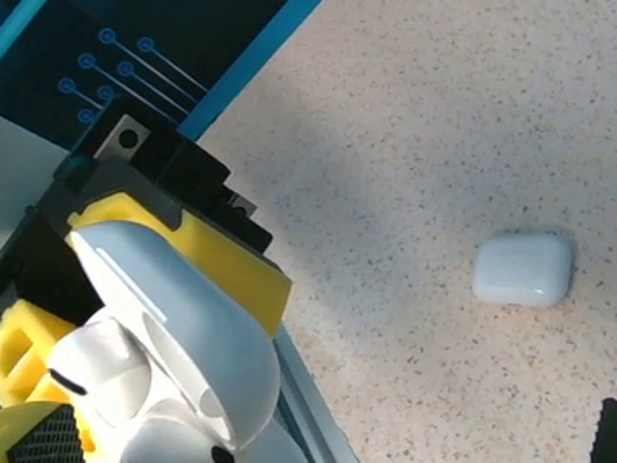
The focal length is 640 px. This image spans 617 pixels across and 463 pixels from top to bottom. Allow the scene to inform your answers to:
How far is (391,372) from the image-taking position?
0.431 m

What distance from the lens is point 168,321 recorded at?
0.322 feet

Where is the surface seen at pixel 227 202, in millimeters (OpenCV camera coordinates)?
(-27, -10, 210)

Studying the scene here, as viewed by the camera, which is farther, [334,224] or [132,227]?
[334,224]

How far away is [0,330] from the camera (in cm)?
16.3

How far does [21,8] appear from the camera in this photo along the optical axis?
2.157ft

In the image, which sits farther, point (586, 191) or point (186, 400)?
point (586, 191)

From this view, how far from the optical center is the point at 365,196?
51.6 cm

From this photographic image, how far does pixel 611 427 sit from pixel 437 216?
37.8 cm

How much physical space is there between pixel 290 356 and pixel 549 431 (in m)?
0.208

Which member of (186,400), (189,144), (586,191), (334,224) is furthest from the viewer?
(334,224)

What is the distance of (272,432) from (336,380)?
349 mm

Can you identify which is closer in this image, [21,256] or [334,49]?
[21,256]

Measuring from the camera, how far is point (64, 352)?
0.406 ft

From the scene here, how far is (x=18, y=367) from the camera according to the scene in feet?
0.506

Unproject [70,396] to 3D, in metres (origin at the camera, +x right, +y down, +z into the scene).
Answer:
(-0.048, 0.033, 0.132)

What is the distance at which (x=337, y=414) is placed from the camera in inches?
17.46

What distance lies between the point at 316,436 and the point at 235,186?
27.9cm

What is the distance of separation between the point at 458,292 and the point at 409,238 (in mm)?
63

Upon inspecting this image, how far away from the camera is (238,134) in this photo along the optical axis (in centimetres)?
68.1

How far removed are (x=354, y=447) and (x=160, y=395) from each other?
0.332m

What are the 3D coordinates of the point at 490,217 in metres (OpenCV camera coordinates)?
(0.124, -0.010, 0.429)

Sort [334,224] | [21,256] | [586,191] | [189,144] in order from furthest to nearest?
[334,224] → [586,191] → [189,144] → [21,256]
